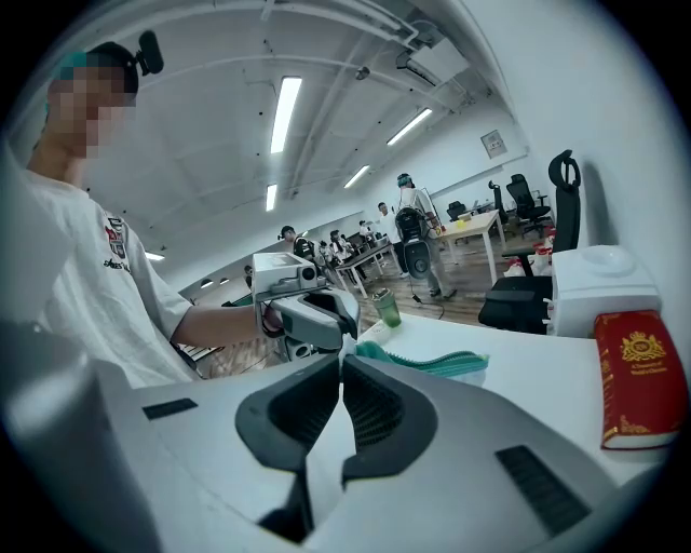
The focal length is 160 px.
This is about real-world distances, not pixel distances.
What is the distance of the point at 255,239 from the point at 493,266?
5.57 meters

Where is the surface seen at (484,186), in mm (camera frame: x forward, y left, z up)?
(2981, -3456, 2162)

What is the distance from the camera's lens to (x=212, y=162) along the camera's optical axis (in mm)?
2296

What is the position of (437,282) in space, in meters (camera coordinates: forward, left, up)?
(2.086, -1.316, -0.108)

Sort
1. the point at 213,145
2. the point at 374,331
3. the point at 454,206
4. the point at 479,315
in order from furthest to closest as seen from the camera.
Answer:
the point at 454,206 > the point at 213,145 > the point at 479,315 > the point at 374,331

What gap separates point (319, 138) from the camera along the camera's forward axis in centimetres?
277.3

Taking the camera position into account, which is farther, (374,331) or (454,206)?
(454,206)

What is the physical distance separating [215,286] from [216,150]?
4311 mm

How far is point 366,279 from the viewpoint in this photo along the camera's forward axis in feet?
14.27

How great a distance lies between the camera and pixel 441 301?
76.06 inches

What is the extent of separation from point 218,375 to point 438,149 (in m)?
7.73

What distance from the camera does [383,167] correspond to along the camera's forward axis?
4963 mm

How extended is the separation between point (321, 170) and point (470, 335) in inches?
201.71

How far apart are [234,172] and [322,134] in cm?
207.4

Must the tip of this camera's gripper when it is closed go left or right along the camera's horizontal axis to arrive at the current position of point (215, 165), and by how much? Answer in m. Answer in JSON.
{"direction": "left", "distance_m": 2.534}

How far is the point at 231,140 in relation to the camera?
6.850ft

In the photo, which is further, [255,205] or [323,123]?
[255,205]

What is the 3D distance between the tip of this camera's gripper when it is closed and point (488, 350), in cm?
44.6

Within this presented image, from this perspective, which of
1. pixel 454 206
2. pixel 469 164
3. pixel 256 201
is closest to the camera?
pixel 469 164

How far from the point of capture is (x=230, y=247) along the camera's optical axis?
14.440 ft

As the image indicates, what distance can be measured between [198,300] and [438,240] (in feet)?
22.58

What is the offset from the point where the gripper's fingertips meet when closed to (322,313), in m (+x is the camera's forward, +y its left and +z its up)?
(0.037, 0.011, 0.018)

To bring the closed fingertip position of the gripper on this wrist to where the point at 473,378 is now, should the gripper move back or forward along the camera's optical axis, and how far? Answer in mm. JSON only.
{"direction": "forward", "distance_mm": 164}

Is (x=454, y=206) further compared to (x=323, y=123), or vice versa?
(x=454, y=206)

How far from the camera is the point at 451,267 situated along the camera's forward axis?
8.690ft

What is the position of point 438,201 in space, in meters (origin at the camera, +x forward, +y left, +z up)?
(4.199, -2.831, 2.161)

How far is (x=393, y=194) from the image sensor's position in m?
5.23
